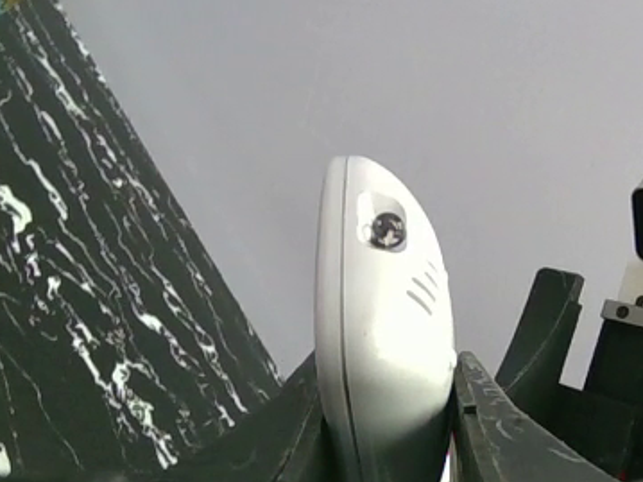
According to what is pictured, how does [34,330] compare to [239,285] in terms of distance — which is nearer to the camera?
[34,330]

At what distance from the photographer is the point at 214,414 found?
1.959 feet

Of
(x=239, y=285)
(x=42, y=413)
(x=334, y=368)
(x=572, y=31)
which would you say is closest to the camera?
(x=334, y=368)

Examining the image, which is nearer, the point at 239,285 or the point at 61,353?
the point at 61,353

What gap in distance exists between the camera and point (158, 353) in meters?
0.574

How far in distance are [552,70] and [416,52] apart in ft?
0.483

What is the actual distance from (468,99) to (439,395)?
2.236ft

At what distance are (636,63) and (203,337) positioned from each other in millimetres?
522

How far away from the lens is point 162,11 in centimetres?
81.8

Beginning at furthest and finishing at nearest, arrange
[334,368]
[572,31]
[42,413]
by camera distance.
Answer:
[572,31] → [42,413] → [334,368]

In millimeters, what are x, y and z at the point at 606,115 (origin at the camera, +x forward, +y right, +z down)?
(722, 304, -134)

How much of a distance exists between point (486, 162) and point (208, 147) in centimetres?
31.4

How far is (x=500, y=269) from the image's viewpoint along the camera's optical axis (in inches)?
30.01

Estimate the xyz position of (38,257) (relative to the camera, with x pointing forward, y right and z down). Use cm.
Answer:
(50.7, -19.4, 1.2)

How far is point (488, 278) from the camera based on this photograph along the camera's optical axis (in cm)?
76.6

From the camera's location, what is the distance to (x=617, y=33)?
2.333 feet

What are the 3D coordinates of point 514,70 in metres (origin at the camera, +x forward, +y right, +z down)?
(0.739, 0.208, -0.182)

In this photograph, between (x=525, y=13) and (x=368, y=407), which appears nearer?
(x=368, y=407)

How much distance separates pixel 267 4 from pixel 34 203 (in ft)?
1.227

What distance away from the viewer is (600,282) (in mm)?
740

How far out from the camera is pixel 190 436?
55.1cm

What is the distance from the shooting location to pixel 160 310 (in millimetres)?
613

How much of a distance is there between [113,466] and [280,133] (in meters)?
0.443
